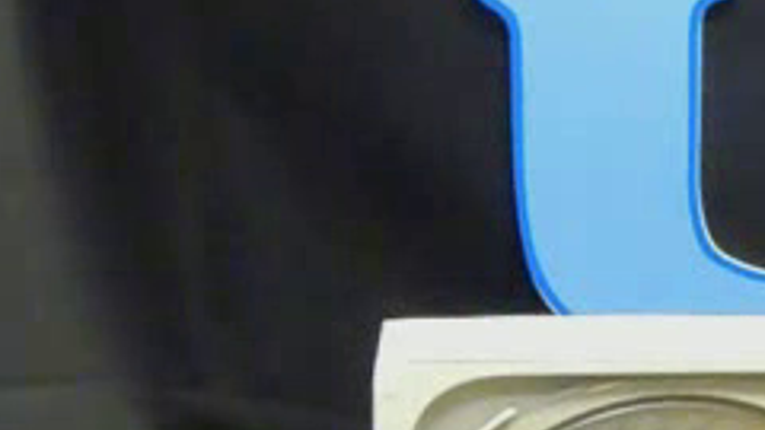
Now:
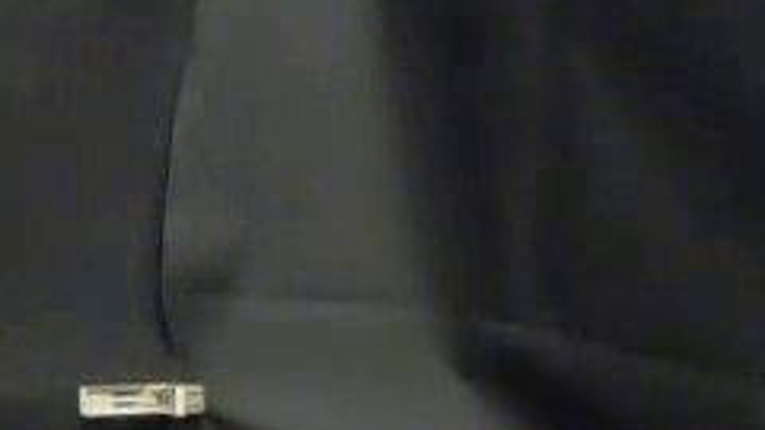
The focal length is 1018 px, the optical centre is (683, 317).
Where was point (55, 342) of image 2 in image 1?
out of view
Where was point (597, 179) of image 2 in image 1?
[257, 233]
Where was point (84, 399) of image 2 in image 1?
out of view
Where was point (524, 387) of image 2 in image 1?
out of view
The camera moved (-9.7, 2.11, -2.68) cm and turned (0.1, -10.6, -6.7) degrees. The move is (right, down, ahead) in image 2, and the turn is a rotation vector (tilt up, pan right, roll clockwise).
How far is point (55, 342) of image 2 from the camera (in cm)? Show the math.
In image 1: out of view, so can't triangulate
Depth by eye ≈ 58.6 cm
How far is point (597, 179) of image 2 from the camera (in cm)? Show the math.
In image 1: (257, 233)
Lens distortion: too large to triangulate
Depth by eye ≈ 73.1 cm
